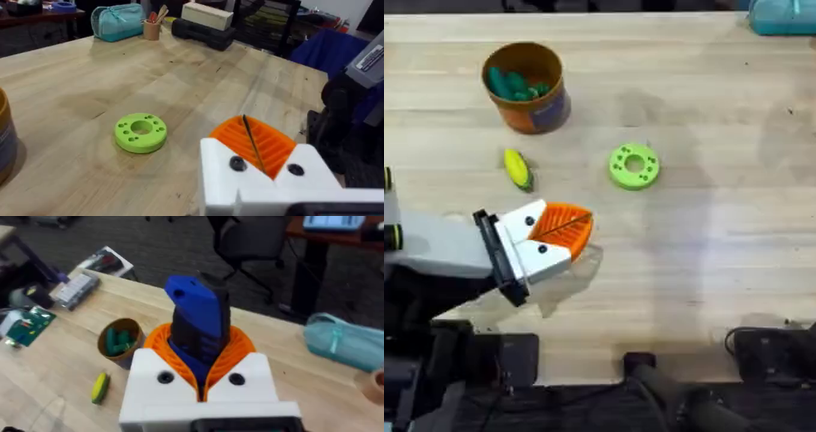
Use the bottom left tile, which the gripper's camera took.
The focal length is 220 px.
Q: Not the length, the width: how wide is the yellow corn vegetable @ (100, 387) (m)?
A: My estimate is 0.042 m.
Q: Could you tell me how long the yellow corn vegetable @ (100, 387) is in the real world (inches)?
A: It comes to about 3.7 in.
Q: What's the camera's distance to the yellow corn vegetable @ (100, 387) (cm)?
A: Roughly 65.5 cm.
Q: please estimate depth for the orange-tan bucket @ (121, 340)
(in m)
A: 0.706 m from the camera.
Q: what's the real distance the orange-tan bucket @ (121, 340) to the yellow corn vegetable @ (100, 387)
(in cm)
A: It comes to 15.0 cm.
